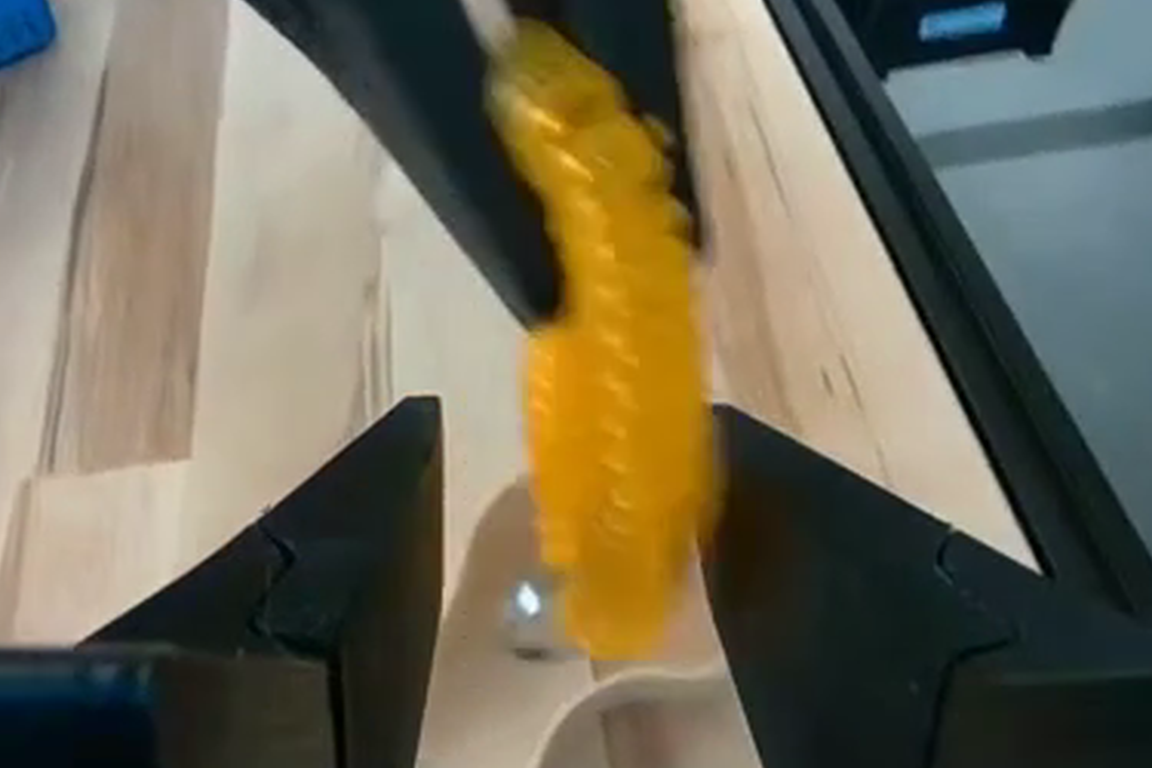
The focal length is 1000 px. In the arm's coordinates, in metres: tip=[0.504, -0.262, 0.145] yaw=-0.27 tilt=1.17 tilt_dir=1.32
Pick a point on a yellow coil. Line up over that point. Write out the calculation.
Yellow coil: pixel (622, 428)
Where the gripper would land: (565, 460)
Gap right in the image ≈ 0.005 m
Gap up in the image ≈ -0.009 m (as if seen from straight overhead; perspective puts the point's pixel above the landing spot)
Image right, in the arm's axes = (cos(yaw), sin(yaw)) = (cos(-0.27), sin(-0.27)) = (0.964, -0.267)
Image up, in the arm's axes = (-sin(yaw), cos(yaw)) = (0.267, 0.964)
Move = gap right · image right + gap up · image up = 0.005 · (0.964, -0.267) + (-0.009) · (0.267, 0.964) = (0.002, -0.010) m
Target = tip + move = (0.504, -0.262) + (0.002, -0.010) = (0.506, -0.272) m
Distance to move = √(0.002² + (-0.010)²) = 0.010 m
Already lined up (within 0.02 m)? 0.010 < 0.02, so yes
